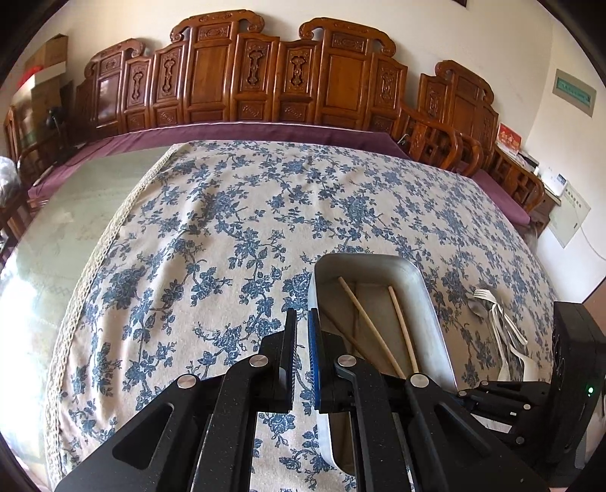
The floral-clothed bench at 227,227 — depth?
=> 0.314 metres from the camera.
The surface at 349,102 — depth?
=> 0.998 metres from the camera.
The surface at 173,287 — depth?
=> 0.242 metres from the camera.
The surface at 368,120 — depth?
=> 1.059 metres from the camera.
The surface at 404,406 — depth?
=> 0.062 metres from the camera.
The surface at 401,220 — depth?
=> 0.387 metres from the camera.
